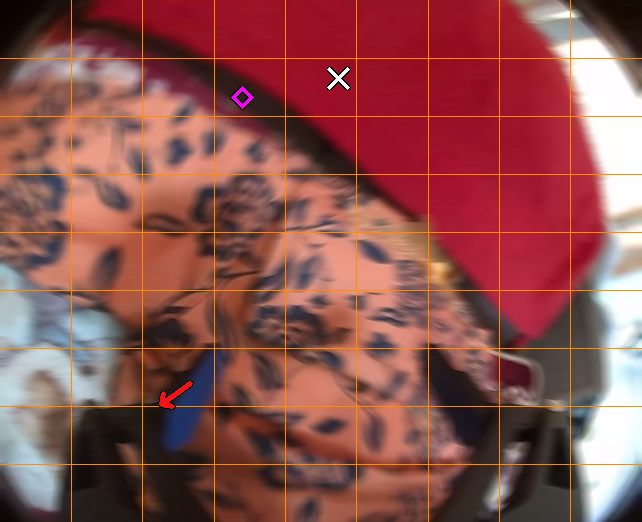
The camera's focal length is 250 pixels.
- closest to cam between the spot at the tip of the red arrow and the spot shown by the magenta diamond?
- the spot at the tip of the red arrow
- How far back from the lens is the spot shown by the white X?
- roughly 20.3 cm
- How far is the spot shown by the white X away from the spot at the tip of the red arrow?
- roughly 29.6 cm
